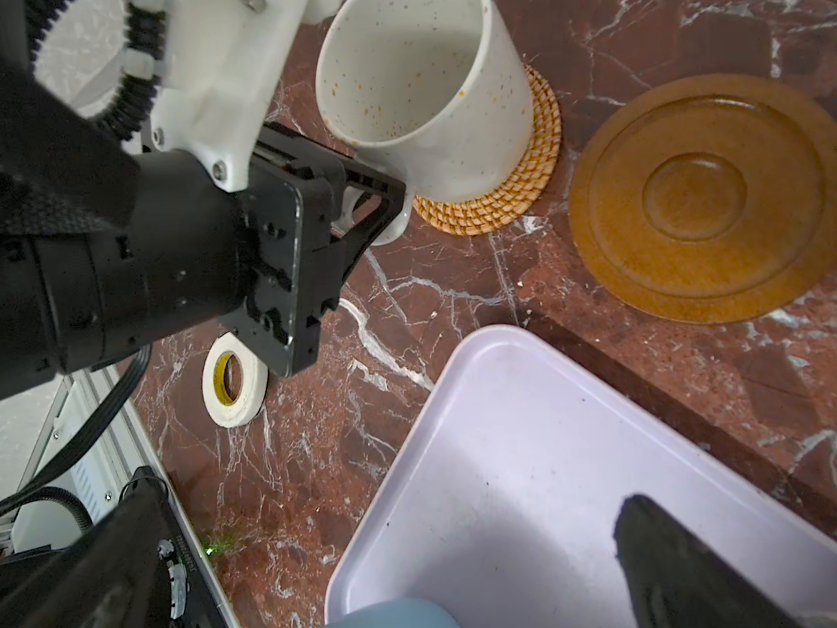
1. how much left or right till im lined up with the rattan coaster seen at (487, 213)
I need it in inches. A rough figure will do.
Best guess: 3 inches right.
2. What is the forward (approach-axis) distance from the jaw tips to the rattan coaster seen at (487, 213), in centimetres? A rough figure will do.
Still 20 centimetres.
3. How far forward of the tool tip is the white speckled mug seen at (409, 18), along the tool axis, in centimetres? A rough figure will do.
About 20 centimetres along the axis.
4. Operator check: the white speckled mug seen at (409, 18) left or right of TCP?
It's right for the white speckled mug seen at (409, 18).
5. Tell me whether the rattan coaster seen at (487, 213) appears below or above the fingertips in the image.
The rattan coaster seen at (487, 213) appears above the fingertips in the image.
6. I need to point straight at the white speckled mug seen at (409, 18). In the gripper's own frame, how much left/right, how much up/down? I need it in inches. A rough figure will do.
In the gripper's own frame, pointing the fingers straight at the white speckled mug seen at (409, 18) calls for a shift of 1 inch right and 3 inches up.
